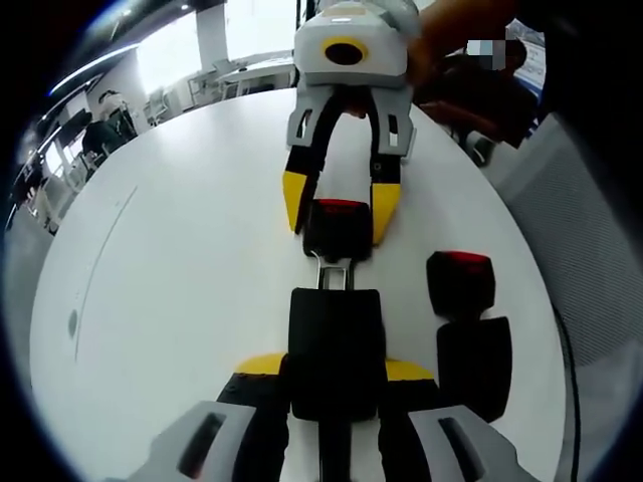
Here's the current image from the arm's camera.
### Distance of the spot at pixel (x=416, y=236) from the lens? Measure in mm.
178

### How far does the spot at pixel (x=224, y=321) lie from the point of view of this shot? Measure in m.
0.137

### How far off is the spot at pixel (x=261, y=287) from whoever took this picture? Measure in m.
0.152

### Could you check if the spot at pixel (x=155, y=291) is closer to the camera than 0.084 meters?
No

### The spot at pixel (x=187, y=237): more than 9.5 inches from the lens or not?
No

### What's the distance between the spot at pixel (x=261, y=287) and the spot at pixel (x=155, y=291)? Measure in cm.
11.2

